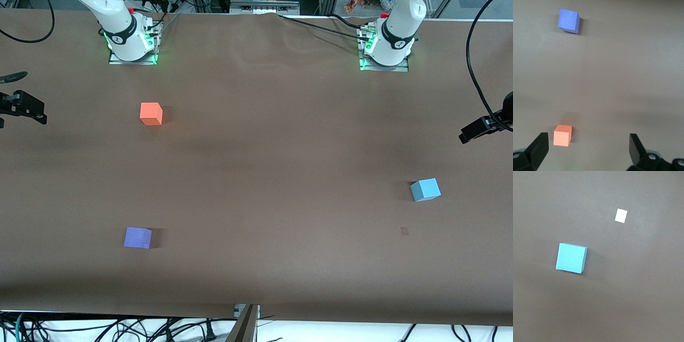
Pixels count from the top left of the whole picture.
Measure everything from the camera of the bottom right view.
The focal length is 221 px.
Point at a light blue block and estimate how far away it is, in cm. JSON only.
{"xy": [571, 258], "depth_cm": 49.9}
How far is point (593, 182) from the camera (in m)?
0.527
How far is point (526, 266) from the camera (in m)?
0.562
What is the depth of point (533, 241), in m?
0.551
